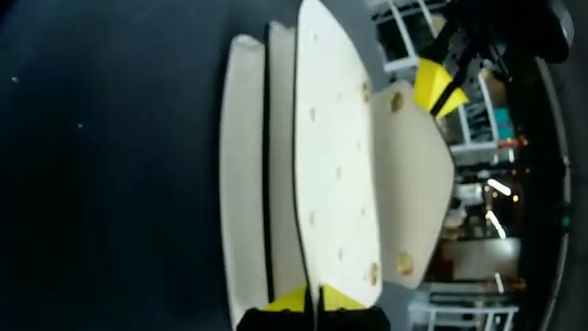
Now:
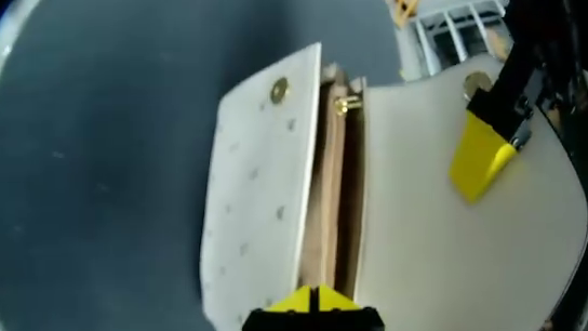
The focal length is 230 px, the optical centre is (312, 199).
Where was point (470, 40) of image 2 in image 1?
[414, 28]
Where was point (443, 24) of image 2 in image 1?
[388, 13]
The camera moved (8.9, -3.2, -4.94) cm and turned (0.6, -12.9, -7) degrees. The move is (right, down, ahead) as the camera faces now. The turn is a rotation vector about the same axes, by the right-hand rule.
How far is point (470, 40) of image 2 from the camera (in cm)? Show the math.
Same point in image 1: (414, 28)
Lens distortion: too large to triangulate
Depth by eye ≈ 221.3 cm
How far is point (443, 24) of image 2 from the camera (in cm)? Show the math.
Same point in image 1: (388, 13)
Lens distortion: too large to triangulate
Depth by eye ≈ 230.8 cm
